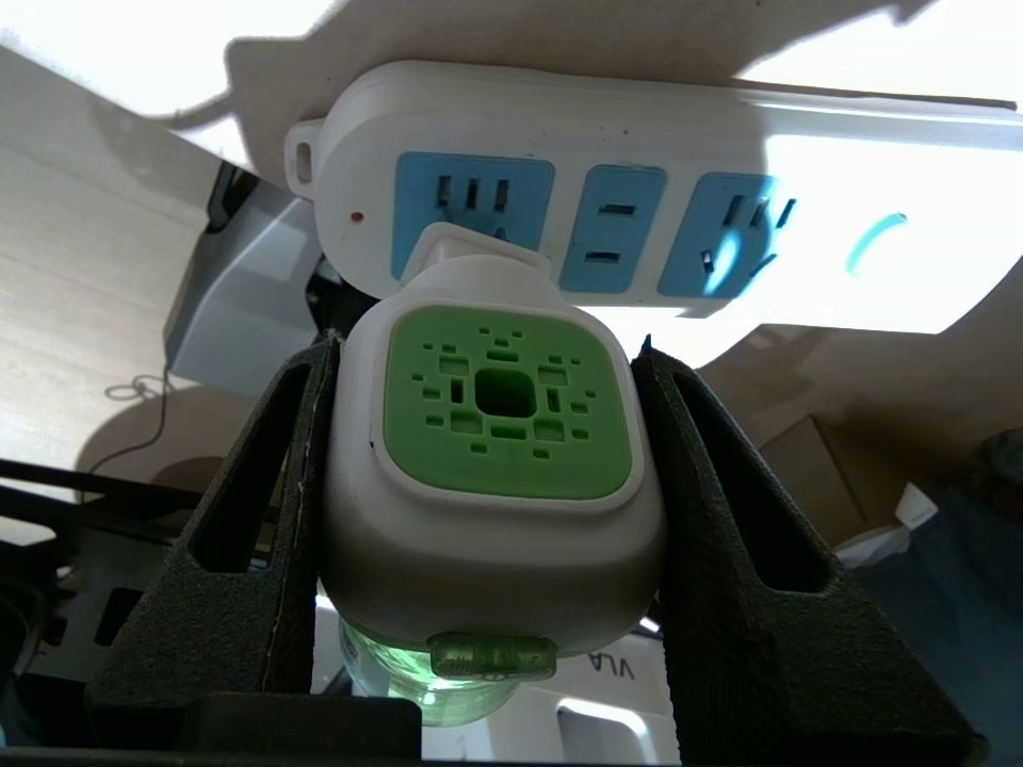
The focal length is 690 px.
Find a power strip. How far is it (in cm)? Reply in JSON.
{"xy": [848, 211], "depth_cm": 17.9}
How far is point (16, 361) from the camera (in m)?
1.299
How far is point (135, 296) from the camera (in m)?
1.175
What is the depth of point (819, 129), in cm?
17.1
